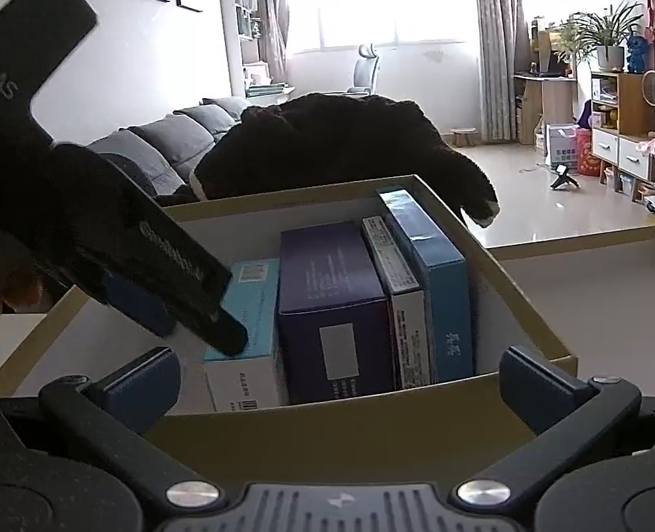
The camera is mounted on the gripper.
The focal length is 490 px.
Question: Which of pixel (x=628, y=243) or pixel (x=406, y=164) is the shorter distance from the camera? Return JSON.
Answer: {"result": "pixel (x=628, y=243)"}

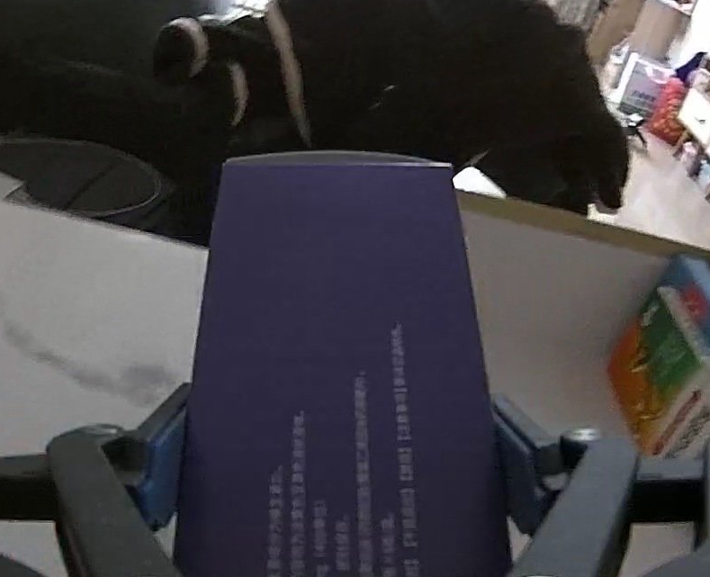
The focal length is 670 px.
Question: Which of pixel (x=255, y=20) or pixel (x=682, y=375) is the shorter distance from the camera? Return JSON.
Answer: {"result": "pixel (x=682, y=375)"}

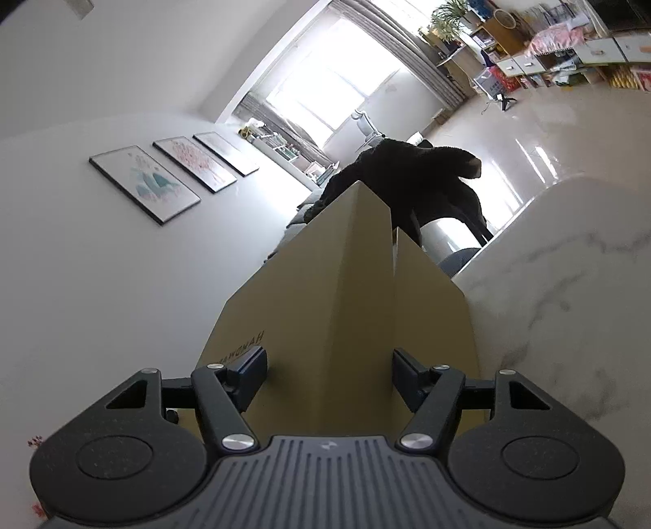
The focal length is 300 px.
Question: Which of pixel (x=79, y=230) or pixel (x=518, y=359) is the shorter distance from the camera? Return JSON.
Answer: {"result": "pixel (x=518, y=359)"}

